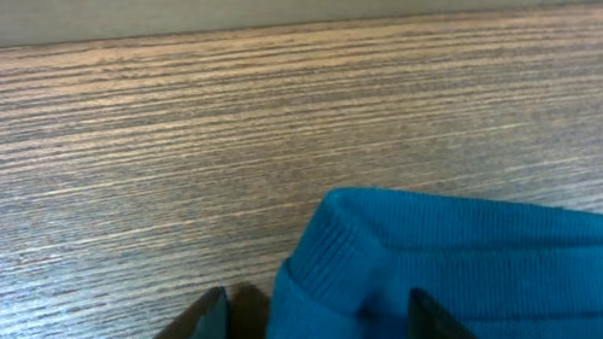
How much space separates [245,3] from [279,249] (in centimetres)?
7.7

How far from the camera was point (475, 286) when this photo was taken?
10.1 cm

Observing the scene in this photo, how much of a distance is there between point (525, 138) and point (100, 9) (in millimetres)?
139

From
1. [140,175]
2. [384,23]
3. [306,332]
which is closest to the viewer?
[306,332]

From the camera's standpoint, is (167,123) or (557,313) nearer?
(557,313)

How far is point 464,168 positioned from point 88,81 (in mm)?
120

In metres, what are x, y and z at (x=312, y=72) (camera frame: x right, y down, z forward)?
(0.004, -0.032, 0.130)

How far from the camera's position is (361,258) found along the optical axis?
0.315 feet

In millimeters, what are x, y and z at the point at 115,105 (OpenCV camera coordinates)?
(-56, -19, 121)

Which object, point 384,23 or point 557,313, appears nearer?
point 557,313

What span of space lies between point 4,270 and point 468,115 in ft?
0.46

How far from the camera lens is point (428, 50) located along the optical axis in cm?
13.7

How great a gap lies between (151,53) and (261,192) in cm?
5.9

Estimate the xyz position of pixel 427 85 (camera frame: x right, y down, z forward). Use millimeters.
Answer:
(43, -29, 132)

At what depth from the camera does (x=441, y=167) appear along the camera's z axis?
12.1cm

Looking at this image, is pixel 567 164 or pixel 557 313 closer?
pixel 557 313

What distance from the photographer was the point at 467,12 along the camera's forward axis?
14.5cm

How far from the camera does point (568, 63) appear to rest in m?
0.14

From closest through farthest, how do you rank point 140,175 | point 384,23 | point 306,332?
point 306,332 → point 140,175 → point 384,23

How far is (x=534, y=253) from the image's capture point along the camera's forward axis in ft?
0.34

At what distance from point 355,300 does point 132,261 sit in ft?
0.19

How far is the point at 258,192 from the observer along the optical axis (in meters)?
0.11

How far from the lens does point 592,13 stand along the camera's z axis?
0.494 ft
